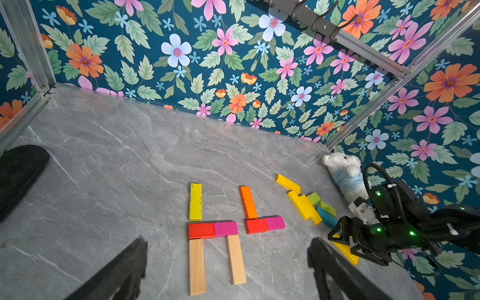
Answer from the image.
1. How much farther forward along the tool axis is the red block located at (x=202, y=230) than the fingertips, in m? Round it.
Close to 0.20 meters.
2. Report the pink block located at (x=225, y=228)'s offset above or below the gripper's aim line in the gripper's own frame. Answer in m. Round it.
The gripper's vertical error to the pink block located at (x=225, y=228), expressed in its own frame, is 0.25 meters down.
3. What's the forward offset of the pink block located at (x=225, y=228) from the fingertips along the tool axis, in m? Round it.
The pink block located at (x=225, y=228) is 0.22 meters ahead.
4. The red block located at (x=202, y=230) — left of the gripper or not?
Yes
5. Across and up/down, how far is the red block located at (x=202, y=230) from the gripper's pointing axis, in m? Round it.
The sideways and vertical offset from the gripper's axis to the red block located at (x=202, y=230) is 0.07 meters left and 0.23 meters down.
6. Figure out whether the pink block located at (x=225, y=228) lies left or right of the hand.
Easy: left.
